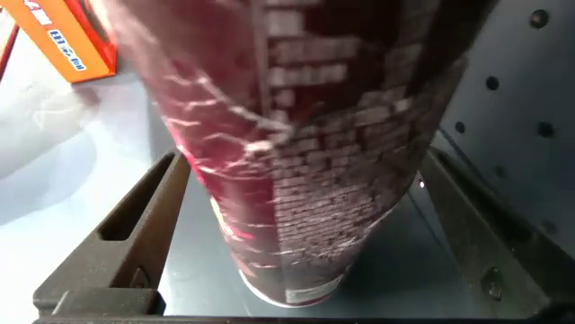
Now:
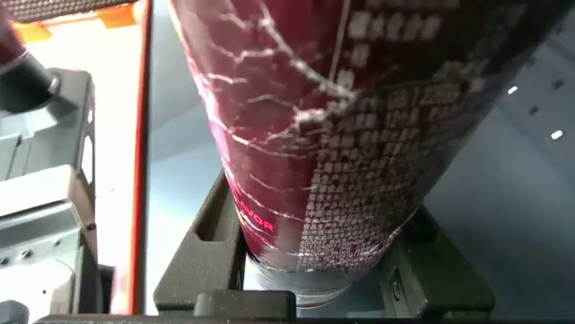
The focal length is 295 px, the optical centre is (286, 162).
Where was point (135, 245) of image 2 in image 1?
out of view
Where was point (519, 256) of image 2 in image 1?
out of view
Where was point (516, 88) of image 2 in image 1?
hidden
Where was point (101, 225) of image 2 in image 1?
out of view
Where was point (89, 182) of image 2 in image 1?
out of view
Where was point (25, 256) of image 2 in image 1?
out of view
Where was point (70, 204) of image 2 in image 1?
out of view
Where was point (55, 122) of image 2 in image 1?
out of view
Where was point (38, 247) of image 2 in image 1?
out of view
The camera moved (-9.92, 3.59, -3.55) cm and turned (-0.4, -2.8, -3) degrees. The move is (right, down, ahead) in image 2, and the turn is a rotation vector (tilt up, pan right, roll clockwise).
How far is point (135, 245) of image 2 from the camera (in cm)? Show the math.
Same point in image 1: out of view, so can't triangulate
Depth by eye ≈ 19.2 cm
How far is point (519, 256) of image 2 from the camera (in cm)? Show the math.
Same point in image 1: out of view, so can't triangulate
Depth by eye ≈ 18.1 cm
